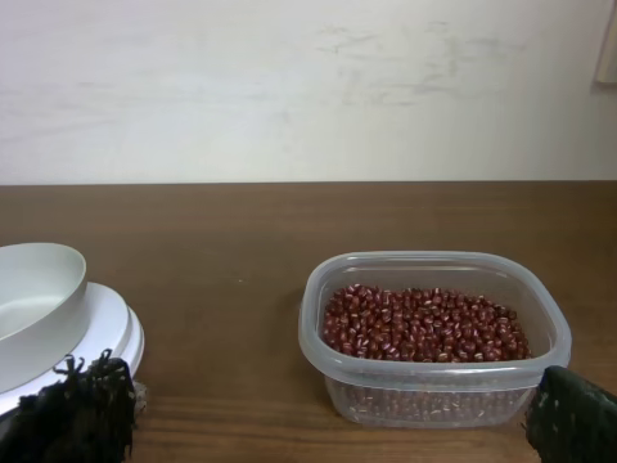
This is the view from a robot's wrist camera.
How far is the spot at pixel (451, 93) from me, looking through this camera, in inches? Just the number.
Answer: 21.7
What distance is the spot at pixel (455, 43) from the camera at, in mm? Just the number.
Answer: 519
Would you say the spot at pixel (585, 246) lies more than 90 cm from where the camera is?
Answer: No.
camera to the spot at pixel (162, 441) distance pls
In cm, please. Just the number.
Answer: 27.7
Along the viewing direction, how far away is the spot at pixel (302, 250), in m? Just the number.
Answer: 0.471
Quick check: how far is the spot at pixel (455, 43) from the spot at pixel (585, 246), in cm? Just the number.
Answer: 29.5
